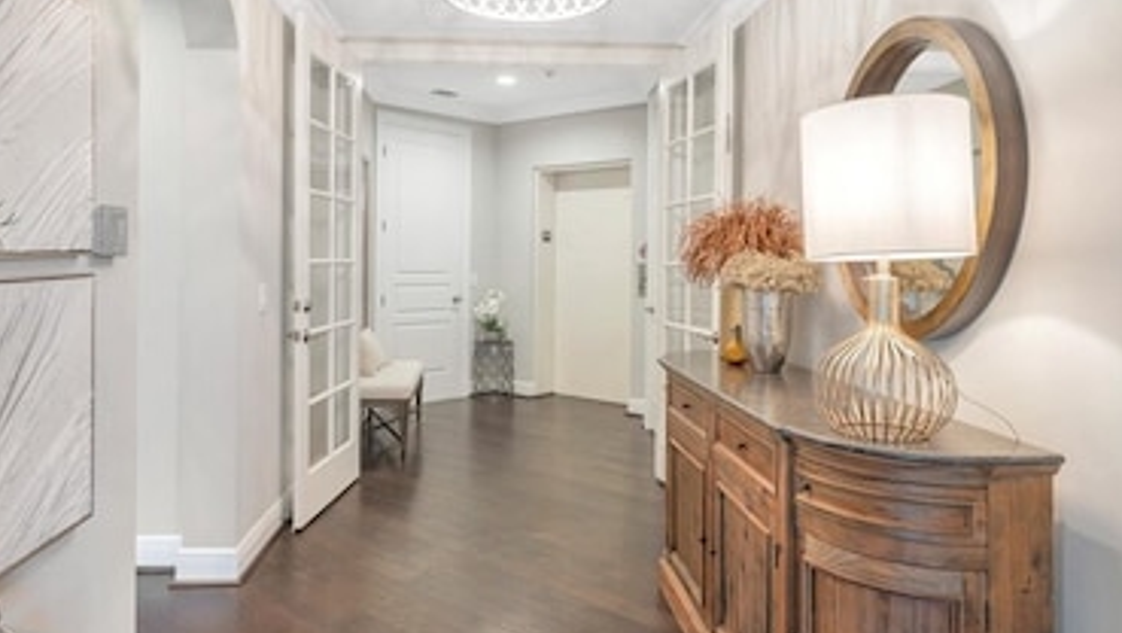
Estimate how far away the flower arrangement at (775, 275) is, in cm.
261.3
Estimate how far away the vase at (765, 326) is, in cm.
268.6
